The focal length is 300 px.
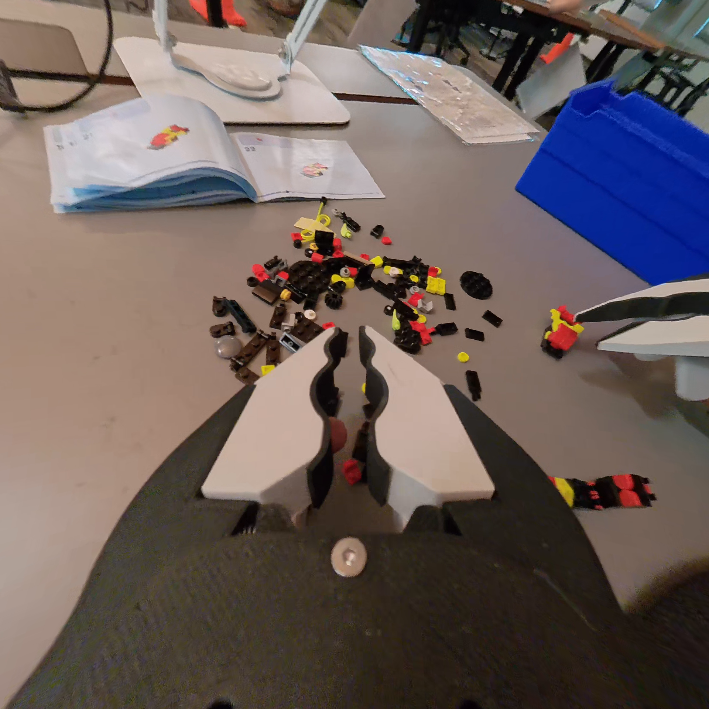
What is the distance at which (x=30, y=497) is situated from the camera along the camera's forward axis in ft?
0.415

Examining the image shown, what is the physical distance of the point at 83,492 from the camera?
13.2 cm

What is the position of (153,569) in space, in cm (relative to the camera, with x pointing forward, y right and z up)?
(5.2, -3.5, -3.7)

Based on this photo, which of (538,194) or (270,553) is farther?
(538,194)

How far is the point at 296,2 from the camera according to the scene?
2529 millimetres

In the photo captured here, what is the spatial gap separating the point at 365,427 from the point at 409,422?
98 millimetres

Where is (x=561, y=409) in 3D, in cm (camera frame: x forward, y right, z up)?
(22.7, 15.8, -4.2)

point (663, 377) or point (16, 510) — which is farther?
point (663, 377)

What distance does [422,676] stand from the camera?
1.52 inches

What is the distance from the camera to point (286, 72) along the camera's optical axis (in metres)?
0.376

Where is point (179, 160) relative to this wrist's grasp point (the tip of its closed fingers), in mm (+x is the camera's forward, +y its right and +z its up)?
(62, -126, 126)

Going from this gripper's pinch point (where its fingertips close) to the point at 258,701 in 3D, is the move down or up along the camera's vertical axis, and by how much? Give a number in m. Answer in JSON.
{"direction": "down", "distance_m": 0.057}

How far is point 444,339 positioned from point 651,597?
19.2cm

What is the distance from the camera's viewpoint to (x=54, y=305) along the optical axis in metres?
0.169

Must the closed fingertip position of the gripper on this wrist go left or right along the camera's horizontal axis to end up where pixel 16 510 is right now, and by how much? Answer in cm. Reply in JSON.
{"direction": "left", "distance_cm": 14.1}

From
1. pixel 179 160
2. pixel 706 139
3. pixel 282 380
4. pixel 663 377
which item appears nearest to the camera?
pixel 282 380

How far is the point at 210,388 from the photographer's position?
0.554ft

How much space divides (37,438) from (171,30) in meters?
0.507

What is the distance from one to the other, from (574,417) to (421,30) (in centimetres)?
264.3

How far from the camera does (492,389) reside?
0.720 feet

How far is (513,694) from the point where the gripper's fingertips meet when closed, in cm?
13.0

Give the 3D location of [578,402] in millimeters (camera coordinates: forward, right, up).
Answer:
(235, 177, -38)

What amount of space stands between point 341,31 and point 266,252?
3.827 m

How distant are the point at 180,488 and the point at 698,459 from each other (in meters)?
0.358

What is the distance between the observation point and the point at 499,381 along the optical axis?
8.86 inches

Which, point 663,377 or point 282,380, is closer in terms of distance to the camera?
point 282,380

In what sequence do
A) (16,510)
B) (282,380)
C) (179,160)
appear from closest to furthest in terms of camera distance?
(282,380) < (16,510) < (179,160)
